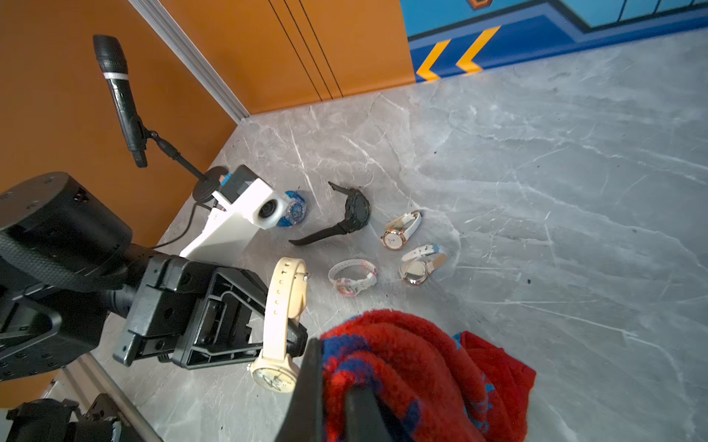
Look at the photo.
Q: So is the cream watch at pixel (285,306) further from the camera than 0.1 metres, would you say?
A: Yes
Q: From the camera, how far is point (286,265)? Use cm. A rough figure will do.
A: 16 centimetres
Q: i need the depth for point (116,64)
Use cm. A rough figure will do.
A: 48 centimetres
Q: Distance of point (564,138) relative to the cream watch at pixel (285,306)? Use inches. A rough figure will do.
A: 16 inches
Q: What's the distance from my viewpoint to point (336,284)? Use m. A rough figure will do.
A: 0.34 metres
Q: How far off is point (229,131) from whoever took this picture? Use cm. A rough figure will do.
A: 86 centimetres
